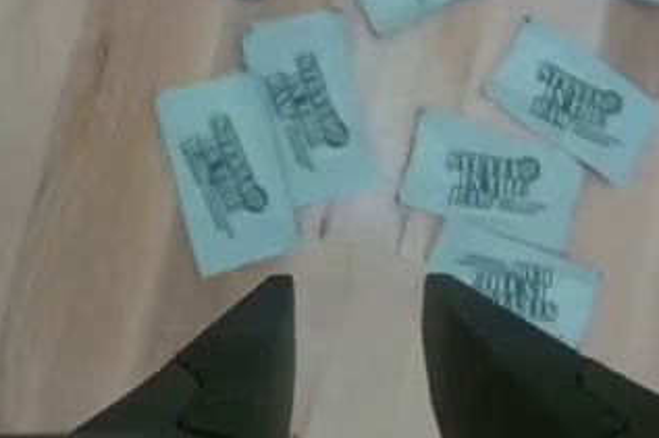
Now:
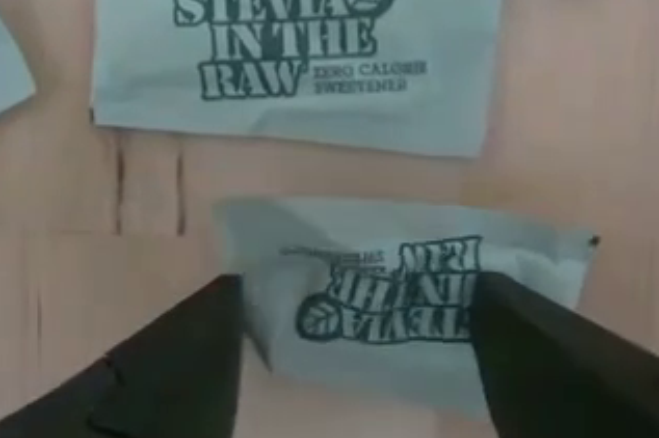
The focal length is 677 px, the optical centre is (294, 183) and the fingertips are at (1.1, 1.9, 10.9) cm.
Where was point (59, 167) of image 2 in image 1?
[375, 220]
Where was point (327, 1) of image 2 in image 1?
[511, 170]
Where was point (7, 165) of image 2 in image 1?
[351, 215]
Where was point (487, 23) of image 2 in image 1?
[573, 193]
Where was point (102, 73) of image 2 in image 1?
[408, 180]
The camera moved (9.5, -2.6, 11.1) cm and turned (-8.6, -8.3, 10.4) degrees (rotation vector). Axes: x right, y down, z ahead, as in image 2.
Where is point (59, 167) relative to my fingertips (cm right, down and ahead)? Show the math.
In image 1: (375, 220)
Lens distortion: small
With the camera's turn undone = (375, 220) rotated by (8.6, 8.3, -10.4) degrees = (473, 93)
Parallax in x = 473 − 59 = 414 px
Pixels from centre = 473 − 294 = 179 px
Depth = (focal length × move right − pixels from centre × move ahead) / parallax = (677 × 9.5 − 179 × 11.1) / 414 = (6431.5 − 1986.9) / 414 = 4444.6 / 414 = 10.7 cm
Right of the camera = (x − centre x) × depth / focal length = (59 − 294) × 10.7 / 677 = -3.7 cm
Down from the camera = (y − centre y) × depth / focal length = (167 − 183) × 10.7 / 677 = -0.3 cm
Offset = (right, down, depth) − fingertips = (-3.7, -0.3, 10.7) − (1.1, 1.9, 10.9) = (-4.8, -2.2, -0.2) cm
Between the fingers? no
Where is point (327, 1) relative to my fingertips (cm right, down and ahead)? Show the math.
In image 1: (511, 170)
Lens distortion: small
With the camera's turn undone = (511, 170) rotated by (8.6, 8.3, -10.4) degrees = (614, 12)
Parallax in x = 614 − 327 = 287 px
Pixels from centre = 614 − 294 = 320 px
Depth = (focal length × move right − pixels from centre × move ahead) / parallax = (677 × 9.5 − 320 × 11.1) / 287 = (6431.5 − 3552) / 287 = 2879.5 / 287 = 10.0 cm
Right of the camera = (x − centre x) × depth / focal length = (327 − 294) × 10.0 / 677 = 0.5 cm
Down from the camera = (y − centre y) × depth / focal length = (1 − 183) × 10.0 / 677 = -2.7 cm
Offset = (right, down, depth) − fingertips = (0.5, -2.7, 10.0) − (1.1, 1.9, 10.9) = (-0.6, -4.6, -0.9) cm
Between the fingers? no
